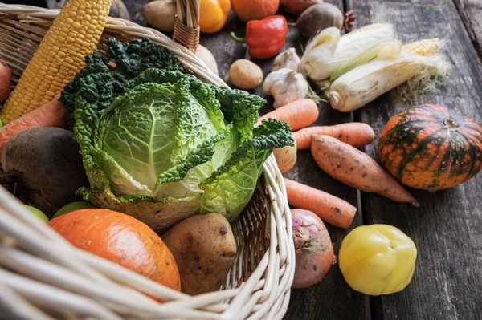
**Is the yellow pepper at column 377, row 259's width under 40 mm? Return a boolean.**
false

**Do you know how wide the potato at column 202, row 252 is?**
74 mm

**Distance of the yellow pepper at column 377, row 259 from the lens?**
621 mm

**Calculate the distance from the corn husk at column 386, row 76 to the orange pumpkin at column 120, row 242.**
509 mm

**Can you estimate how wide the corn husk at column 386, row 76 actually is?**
45 mm

